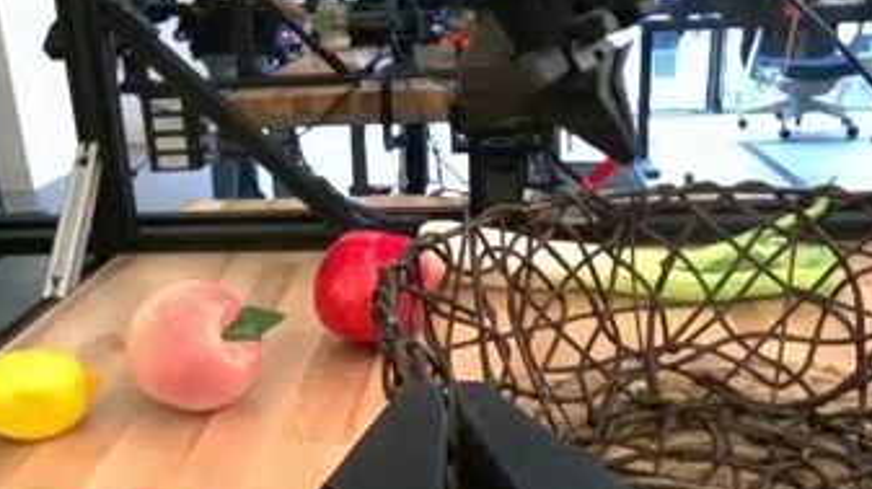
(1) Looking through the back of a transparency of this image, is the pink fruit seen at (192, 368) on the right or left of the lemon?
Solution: Left.
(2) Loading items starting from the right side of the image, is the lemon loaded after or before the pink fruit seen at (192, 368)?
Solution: After.
